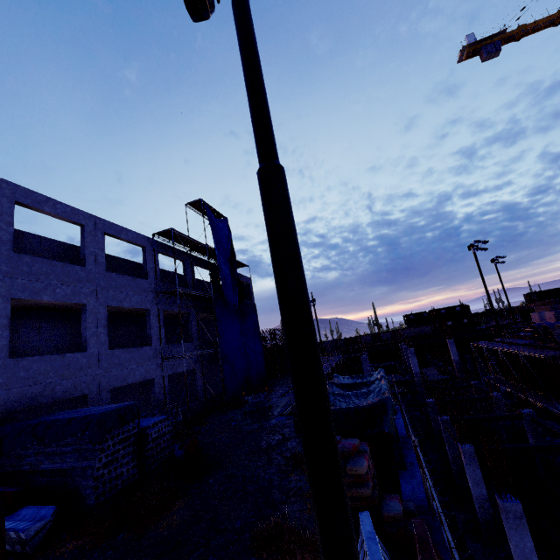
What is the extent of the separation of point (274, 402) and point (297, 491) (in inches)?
456

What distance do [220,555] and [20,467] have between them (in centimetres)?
745

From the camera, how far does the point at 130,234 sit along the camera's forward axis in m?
16.7

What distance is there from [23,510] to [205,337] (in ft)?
69.6

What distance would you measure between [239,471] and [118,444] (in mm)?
3834

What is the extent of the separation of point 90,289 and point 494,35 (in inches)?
2759

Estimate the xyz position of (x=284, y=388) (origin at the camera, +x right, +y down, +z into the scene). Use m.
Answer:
(0.41, 9.26, 23.98)

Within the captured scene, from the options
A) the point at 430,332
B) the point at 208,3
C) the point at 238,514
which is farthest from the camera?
the point at 430,332

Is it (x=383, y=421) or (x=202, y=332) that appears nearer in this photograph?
(x=383, y=421)

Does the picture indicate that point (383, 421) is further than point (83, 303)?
No

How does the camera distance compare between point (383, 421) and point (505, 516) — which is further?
point (505, 516)

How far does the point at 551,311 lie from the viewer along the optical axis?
25812 mm

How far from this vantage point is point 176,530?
663cm

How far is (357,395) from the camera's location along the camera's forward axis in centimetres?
955

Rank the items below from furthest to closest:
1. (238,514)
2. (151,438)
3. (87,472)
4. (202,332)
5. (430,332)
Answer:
(430,332) → (202,332) → (151,438) → (87,472) → (238,514)

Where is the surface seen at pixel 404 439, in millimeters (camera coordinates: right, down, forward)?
(4137, 5298, 9289)

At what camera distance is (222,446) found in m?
11.7

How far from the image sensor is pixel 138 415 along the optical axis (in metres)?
9.39

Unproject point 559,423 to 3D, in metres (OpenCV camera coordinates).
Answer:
(22.78, 11.66, 22.81)

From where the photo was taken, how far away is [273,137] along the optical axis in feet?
11.0

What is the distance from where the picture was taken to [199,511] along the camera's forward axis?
7.18 m

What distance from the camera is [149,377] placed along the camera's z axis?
15633mm

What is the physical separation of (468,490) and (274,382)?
16.6 meters
